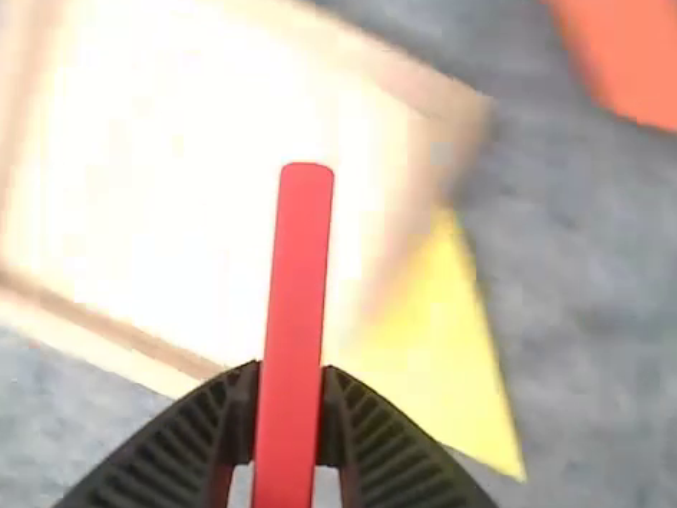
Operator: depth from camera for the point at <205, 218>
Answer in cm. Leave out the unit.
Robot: 19.1
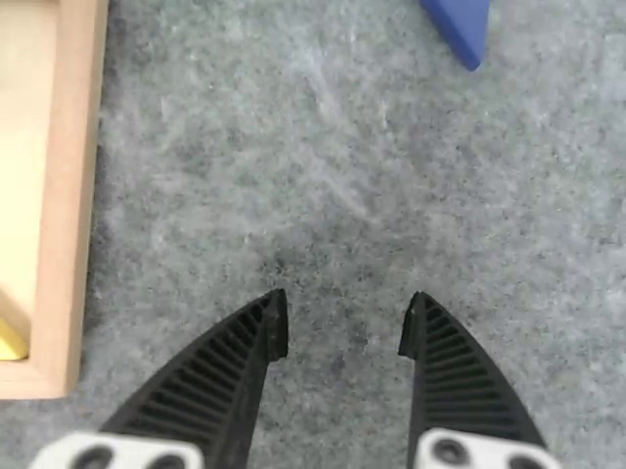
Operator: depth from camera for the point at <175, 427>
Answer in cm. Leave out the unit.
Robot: 8.0
